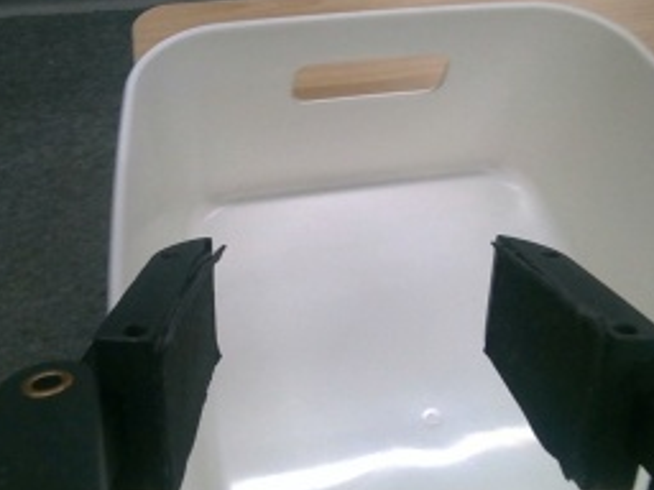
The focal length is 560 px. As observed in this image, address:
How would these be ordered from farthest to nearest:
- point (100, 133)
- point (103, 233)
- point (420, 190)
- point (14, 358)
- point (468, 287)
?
point (100, 133) → point (103, 233) → point (14, 358) → point (420, 190) → point (468, 287)

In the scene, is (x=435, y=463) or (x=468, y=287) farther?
(x=468, y=287)

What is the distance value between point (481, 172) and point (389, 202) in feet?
0.189

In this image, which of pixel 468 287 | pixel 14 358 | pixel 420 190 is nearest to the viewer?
pixel 468 287

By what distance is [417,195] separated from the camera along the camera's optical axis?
297 millimetres

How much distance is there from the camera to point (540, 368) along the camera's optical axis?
86mm

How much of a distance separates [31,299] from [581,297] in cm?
99.6

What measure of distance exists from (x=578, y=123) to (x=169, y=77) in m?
0.182

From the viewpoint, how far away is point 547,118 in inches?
10.62

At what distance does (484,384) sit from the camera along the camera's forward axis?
0.240 metres

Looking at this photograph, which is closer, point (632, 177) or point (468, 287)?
point (632, 177)

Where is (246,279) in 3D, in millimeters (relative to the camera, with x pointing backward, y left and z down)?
(-260, 38, 16)

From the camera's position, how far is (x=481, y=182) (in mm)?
306

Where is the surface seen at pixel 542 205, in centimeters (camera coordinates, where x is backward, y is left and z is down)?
(-29.7, -11.3, -2.1)

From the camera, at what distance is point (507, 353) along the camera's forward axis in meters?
0.097

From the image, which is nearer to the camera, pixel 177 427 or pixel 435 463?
pixel 177 427

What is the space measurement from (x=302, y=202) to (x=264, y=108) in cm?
6.0

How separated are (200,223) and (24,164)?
3.206 ft

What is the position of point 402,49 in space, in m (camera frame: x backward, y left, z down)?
(-0.236, -0.031, -0.082)

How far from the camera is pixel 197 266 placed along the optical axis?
9.1cm

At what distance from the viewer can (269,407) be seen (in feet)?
0.742

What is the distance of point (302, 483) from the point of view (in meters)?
0.211

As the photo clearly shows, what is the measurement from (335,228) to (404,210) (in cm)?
3.9
